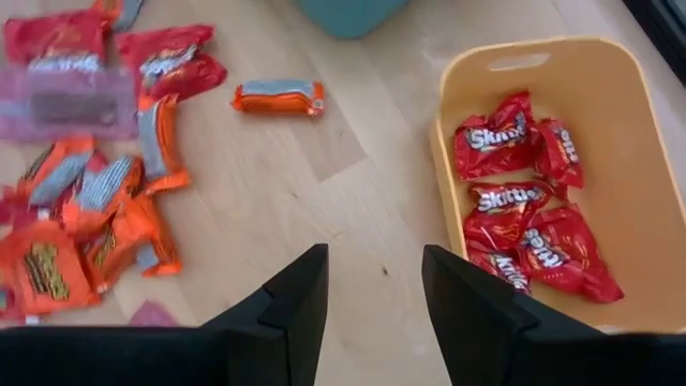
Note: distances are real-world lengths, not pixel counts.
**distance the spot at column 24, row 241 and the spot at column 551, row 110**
0.434 m

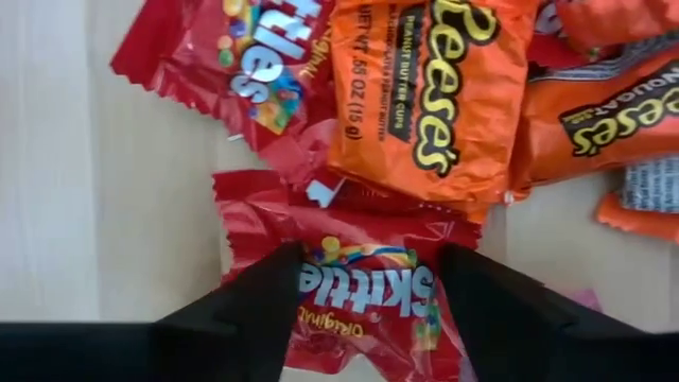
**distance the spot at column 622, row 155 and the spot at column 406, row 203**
0.052 m

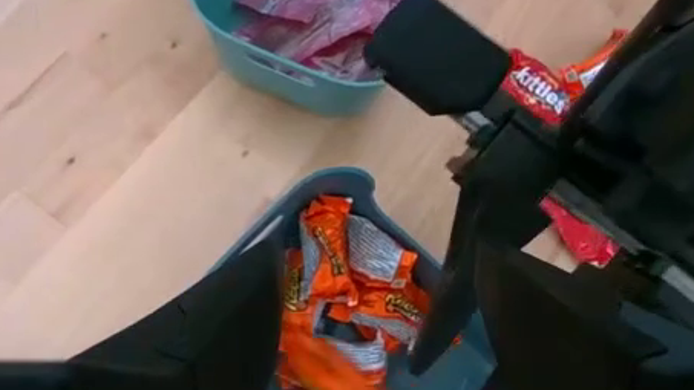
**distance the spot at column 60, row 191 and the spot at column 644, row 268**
0.336 m

